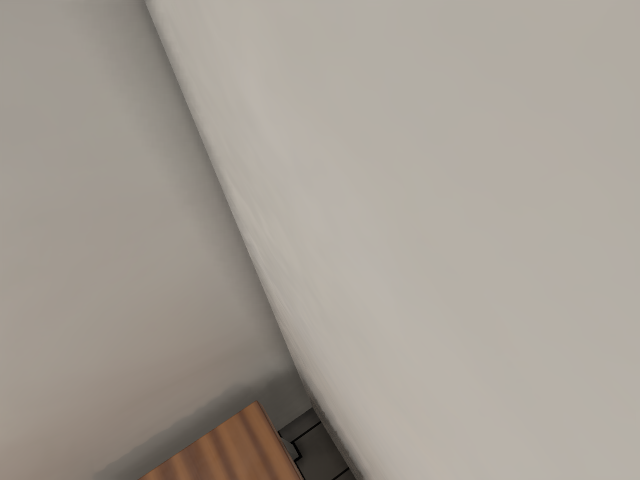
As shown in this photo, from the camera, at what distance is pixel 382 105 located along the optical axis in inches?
2.94

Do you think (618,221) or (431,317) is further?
(431,317)

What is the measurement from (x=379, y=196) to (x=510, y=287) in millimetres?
36

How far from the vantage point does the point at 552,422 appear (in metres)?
0.08

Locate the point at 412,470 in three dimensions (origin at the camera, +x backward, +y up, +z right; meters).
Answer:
(-0.261, -0.140, 0.056)

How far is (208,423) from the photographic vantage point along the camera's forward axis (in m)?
0.94

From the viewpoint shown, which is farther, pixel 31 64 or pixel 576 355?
pixel 31 64

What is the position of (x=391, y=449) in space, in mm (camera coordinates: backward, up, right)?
(-295, -144, 49)

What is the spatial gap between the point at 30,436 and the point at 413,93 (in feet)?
2.10

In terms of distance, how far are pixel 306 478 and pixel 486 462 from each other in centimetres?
156.7

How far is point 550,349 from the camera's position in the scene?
0.225ft

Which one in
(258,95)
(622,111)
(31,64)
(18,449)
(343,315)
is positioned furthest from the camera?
(18,449)

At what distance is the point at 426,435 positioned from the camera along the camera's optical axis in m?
0.18

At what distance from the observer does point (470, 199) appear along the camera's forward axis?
6.6cm

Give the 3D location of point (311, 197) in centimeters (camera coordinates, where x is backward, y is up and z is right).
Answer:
(-14.4, 1.4, -0.3)

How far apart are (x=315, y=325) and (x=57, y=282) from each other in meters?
0.22

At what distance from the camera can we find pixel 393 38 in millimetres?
62

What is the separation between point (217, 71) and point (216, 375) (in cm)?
65.8

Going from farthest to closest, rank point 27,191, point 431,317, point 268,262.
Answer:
point 268,262
point 27,191
point 431,317

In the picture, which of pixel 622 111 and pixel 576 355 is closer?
pixel 622 111

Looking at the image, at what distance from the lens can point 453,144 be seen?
0.06 meters

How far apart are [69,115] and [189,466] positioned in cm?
70.5

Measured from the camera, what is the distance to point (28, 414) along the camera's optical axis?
48.0 centimetres
